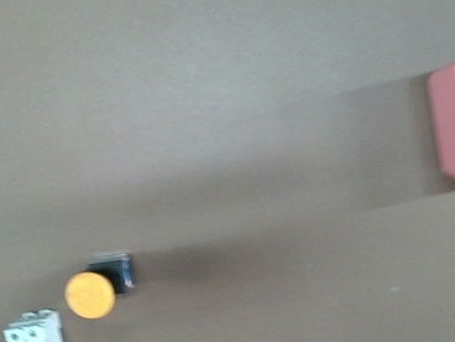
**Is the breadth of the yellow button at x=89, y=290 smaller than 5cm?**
Yep.

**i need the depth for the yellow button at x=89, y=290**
Looks like 38.6cm.

